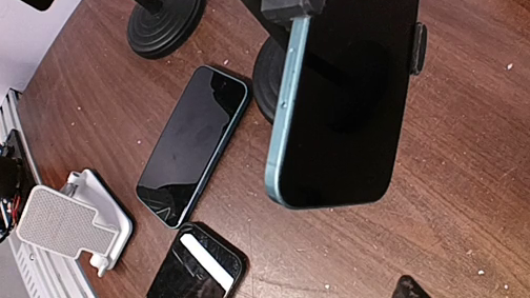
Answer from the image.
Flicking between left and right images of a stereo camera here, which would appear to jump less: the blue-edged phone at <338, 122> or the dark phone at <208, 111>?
the dark phone

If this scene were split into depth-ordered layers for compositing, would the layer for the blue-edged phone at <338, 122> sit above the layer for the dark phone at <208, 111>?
yes

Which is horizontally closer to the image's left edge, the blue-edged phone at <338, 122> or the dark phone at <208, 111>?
the dark phone

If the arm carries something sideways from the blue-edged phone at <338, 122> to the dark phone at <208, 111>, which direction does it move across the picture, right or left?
left

